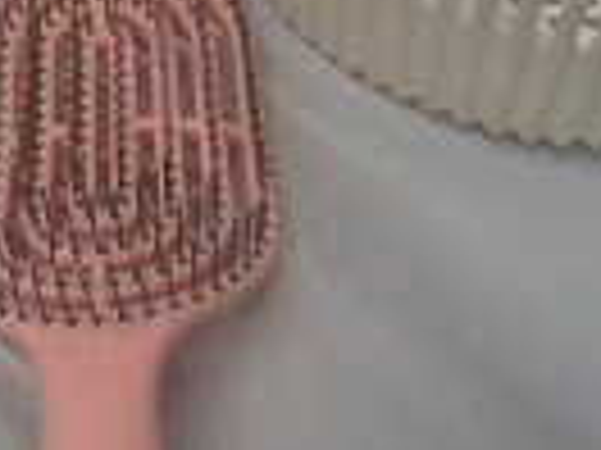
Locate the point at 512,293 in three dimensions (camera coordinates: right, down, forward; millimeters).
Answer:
(41, 14, 208)

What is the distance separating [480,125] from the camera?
0.778 feet

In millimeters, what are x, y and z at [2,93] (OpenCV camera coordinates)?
(-69, -31, 225)

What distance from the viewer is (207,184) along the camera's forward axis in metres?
0.208

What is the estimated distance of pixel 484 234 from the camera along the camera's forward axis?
0.217m

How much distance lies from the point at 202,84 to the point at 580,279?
9.1 centimetres

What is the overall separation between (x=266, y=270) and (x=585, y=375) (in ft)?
0.208

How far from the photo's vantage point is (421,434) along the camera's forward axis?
0.611 feet

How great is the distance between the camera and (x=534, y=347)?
0.655ft

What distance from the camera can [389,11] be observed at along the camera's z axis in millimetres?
218

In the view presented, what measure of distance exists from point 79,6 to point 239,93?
4.4cm

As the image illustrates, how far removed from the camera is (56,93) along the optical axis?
0.223m

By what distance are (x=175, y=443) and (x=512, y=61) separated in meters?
0.103

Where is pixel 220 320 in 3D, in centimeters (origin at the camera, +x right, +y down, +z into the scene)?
(-1.7, 1.9, 20.0)

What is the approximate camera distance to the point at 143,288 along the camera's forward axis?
18.0cm

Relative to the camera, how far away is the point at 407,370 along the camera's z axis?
19.5cm
